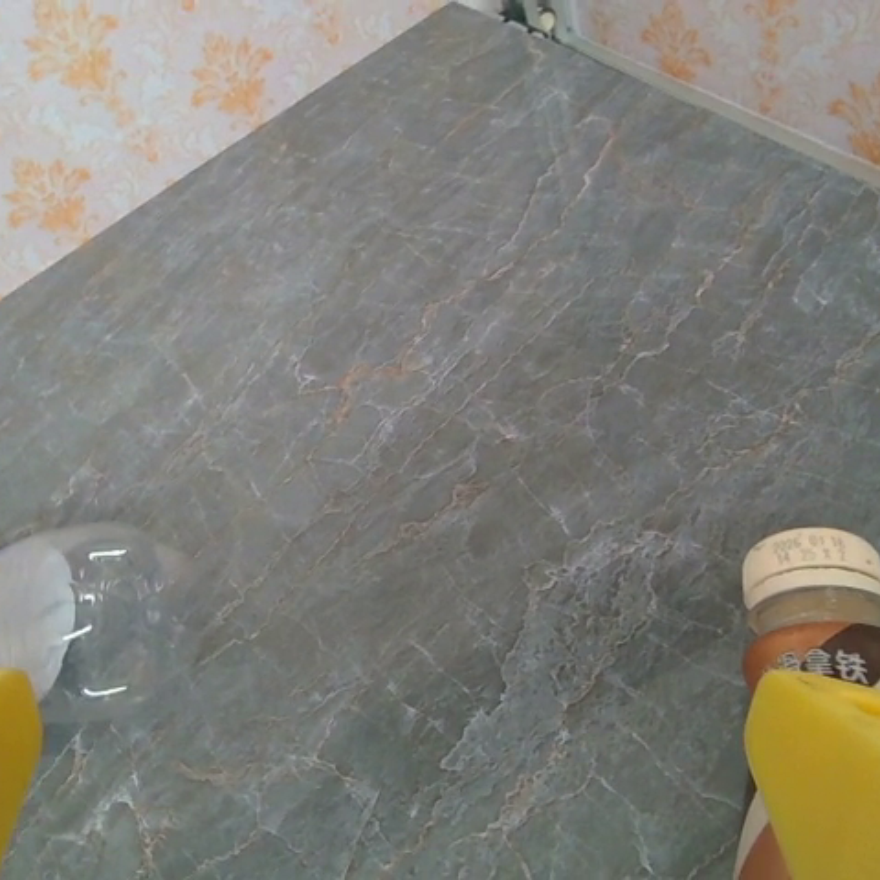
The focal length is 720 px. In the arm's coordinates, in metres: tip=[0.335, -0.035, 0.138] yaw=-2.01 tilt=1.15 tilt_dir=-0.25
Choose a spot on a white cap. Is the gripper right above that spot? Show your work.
White cap: at (800, 558)
Spot straight below the gripper: (580, 841)
Error right in the picture: about 0.068 m
Error up in the picture: about 0.053 m
Picture right, in the arm's axes = (cos(yaw), sin(yaw)) = (cos(-2.01), sin(-2.01)) = (-0.425, -0.905)
Picture up, in the arm's axes = (-sin(yaw), cos(yaw)) = (0.905, -0.425)
Move = error right * picture right + error up * picture up = 0.068 * (-0.425, -0.905) + 0.053 * (0.905, -0.425) = (0.019, -0.084) m
New position = tip + move = (0.335, -0.035) + (0.019, -0.084) = (0.354, -0.119) m
Distance to move = sqrt(0.019^2 + (-0.084)^2) = 0.086 m
Lined up (within 0.02 m)? 0.086 >= 0.02, so no
